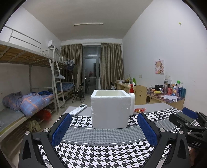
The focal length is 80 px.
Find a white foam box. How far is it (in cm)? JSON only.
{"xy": [109, 109], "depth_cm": 32.8}
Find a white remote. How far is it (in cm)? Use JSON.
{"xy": [78, 109], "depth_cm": 51.6}
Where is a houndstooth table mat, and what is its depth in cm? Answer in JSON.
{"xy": [103, 152], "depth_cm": 20.6}
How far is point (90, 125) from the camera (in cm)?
37.4
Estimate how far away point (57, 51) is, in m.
3.24
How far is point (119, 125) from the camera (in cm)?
34.5
